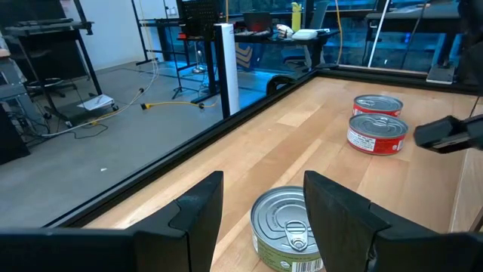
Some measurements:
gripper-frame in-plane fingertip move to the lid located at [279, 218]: Right: 2 centimeters / down: 10 centimeters.
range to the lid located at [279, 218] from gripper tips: 14 centimeters.
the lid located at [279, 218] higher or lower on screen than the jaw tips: Lower.
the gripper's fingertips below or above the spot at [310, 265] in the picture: Above.
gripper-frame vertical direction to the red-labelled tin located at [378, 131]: Down.
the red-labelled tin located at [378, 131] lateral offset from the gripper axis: Right: 20 centimeters.
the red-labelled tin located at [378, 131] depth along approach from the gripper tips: 26 centimeters.
